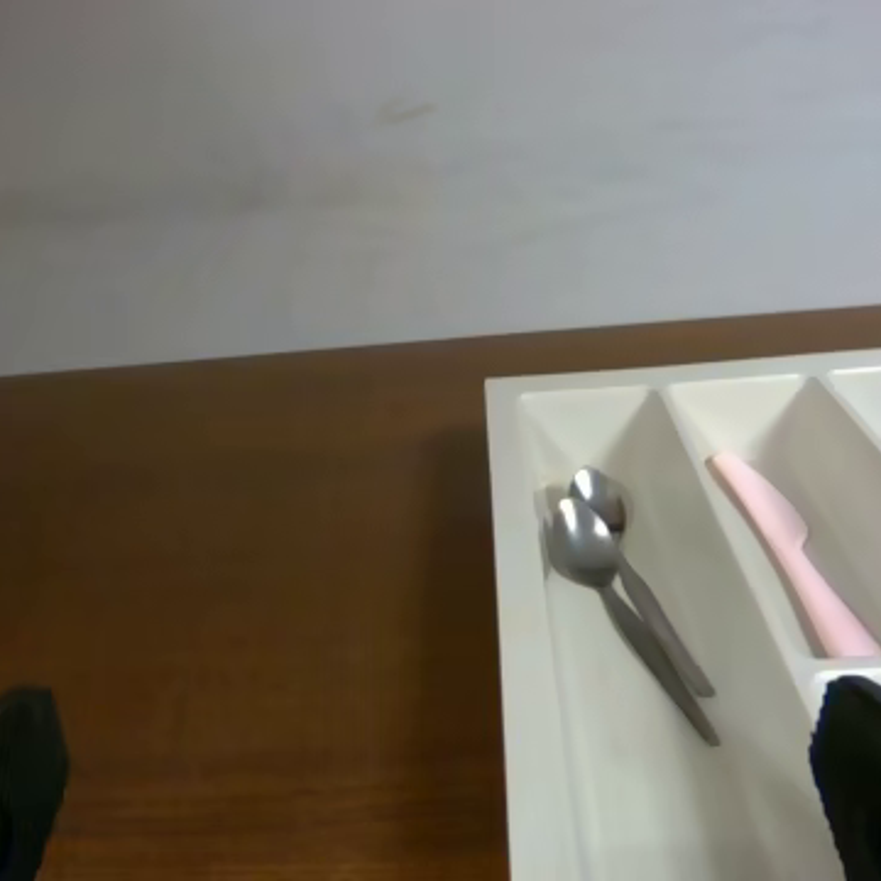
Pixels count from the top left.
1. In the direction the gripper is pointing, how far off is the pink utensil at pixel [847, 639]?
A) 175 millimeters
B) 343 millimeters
A
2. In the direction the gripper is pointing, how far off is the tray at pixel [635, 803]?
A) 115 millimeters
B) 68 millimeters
A
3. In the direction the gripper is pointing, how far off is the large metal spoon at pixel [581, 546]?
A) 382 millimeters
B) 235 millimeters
B
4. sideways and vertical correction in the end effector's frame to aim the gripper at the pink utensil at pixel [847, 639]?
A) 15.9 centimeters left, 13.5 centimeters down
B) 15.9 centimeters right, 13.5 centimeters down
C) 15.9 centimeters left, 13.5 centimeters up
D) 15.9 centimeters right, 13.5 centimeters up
B
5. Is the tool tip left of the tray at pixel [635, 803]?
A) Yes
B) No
A
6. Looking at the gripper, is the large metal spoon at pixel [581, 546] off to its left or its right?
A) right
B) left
A
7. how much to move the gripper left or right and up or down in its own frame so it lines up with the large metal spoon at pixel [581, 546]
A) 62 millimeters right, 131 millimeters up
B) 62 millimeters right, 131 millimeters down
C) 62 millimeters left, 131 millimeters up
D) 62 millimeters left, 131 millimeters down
B
